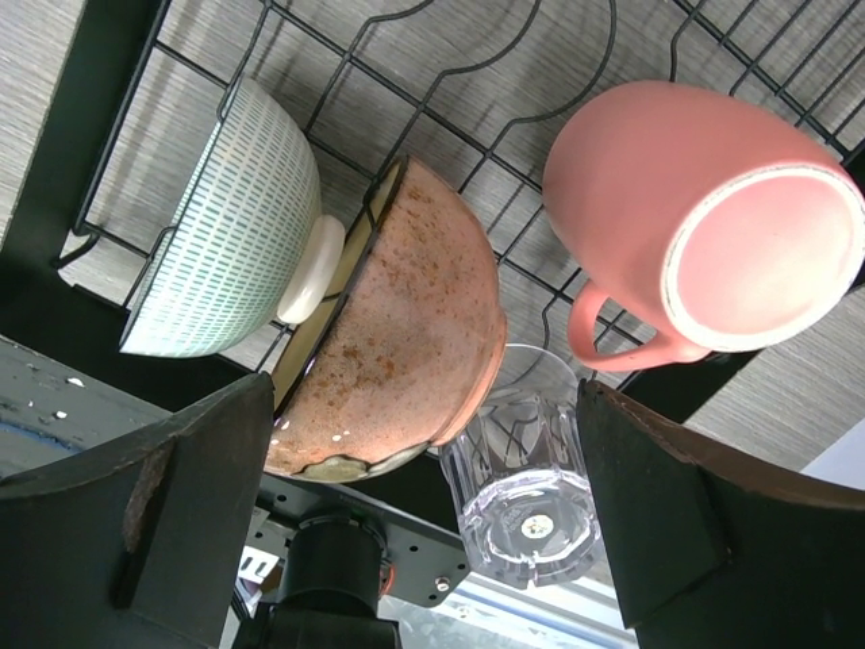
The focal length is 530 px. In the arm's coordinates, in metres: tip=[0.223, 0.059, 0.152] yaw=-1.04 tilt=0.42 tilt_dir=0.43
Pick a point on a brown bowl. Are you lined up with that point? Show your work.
Brown bowl: at (388, 371)
Where the gripper would land: (422, 347)
Gap right in the picture ≈ -0.011 m
Gap up in the picture ≈ -0.005 m
Picture right, in the arm's axes = (cos(yaw), sin(yaw)) = (cos(-1.04), sin(-1.04)) = (0.506, -0.862)
Picture up, in the arm's axes = (-sin(yaw), cos(yaw)) = (0.862, 0.506)
Move = gap right * picture right + gap up * picture up = -0.011 * (0.506, -0.862) + (-0.005) * (0.862, 0.506) = (-0.010, 0.007) m
New position = tip + move = (0.223, 0.059) + (-0.010, 0.007) = (0.213, 0.066) m
Length of the move = sqrt((-0.010)^2 + 0.007^2) = 0.012 m
Lined up (within 0.02 m)? 0.012 < 0.02, so yes
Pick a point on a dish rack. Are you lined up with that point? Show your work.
Dish rack: at (788, 57)
Where the gripper would land: (422, 347)
Gap right in the picture ≈ 0.161 m
Gap up in the picture ≈ 0.086 m
Picture right, in the arm's axes = (cos(yaw), sin(yaw)) = (cos(-1.04), sin(-1.04)) = (0.506, -0.862)
Picture up, in the arm's axes = (-sin(yaw), cos(yaw)) = (0.862, 0.506)
Move = gap right * picture right + gap up * picture up = 0.161 * (0.506, -0.862) + 0.086 * (0.862, 0.506) = (0.156, -0.095) m
New position = tip + move = (0.223, 0.059) + (0.156, -0.095) = (0.379, -0.036) m
Length of the move = sqrt(0.156^2 + (-0.095)^2) = 0.183 m
Lined up (within 0.02 m)? 0.183 >= 0.02, so no
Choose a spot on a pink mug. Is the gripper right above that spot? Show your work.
Pink mug: at (704, 215)
Where the gripper would land: (422, 347)
Gap right in the picture ≈ 0.081 m
Gap up in the picture ≈ 0.044 m
Picture right, in the arm's axes = (cos(yaw), sin(yaw)) = (cos(-1.04), sin(-1.04)) = (0.506, -0.862)
Picture up, in the arm's axes = (-sin(yaw), cos(yaw)) = (0.862, 0.506)
Move = gap right * picture right + gap up * picture up = 0.081 * (0.506, -0.862) + 0.044 * (0.862, 0.506) = (0.079, -0.048) m
New position = tip + move = (0.223, 0.059) + (0.079, -0.048) = (0.302, 0.011) m
Length of the move = sqrt(0.079^2 + (-0.048)^2) = 0.092 m
Lined up (within 0.02 m)? 0.092 >= 0.02, so no
